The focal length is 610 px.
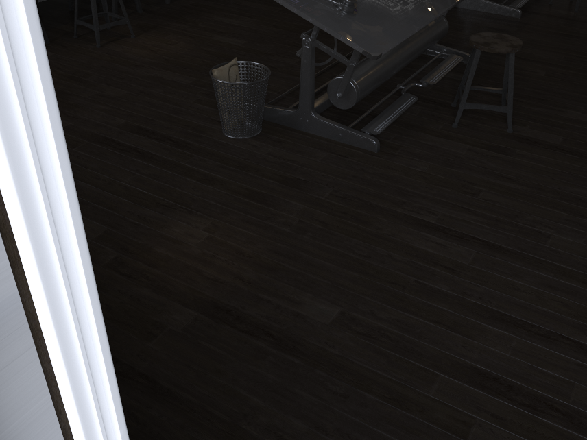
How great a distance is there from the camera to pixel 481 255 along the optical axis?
8.93 feet

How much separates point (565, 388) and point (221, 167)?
2.01 metres

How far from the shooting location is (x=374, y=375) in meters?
2.15

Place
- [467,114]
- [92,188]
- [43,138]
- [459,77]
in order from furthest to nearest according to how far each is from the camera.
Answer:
[459,77] → [467,114] → [92,188] → [43,138]

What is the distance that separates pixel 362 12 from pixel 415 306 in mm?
1760

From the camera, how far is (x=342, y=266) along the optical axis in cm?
265

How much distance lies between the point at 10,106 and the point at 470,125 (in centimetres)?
382

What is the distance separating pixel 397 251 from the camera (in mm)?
2737

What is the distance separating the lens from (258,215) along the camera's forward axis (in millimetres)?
2956

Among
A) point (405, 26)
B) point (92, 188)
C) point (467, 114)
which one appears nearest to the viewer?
point (92, 188)

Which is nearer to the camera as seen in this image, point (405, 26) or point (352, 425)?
point (352, 425)

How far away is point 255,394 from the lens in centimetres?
208

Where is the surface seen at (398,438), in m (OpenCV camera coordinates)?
(0.33, 0.69, 1.94)

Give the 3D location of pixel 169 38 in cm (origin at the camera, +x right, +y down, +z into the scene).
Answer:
(-104, -152, 507)

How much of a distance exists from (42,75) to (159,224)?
2.69 m

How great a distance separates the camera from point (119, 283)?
8.32 ft

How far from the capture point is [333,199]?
3.08m

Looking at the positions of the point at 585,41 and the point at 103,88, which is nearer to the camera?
the point at 103,88

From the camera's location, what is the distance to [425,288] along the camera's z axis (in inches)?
99.8

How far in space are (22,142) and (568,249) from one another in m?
2.86

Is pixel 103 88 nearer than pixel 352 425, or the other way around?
pixel 352 425

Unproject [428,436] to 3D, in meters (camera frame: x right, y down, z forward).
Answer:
(0.43, 0.69, 1.95)

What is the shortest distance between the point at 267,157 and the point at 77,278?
3.13 meters
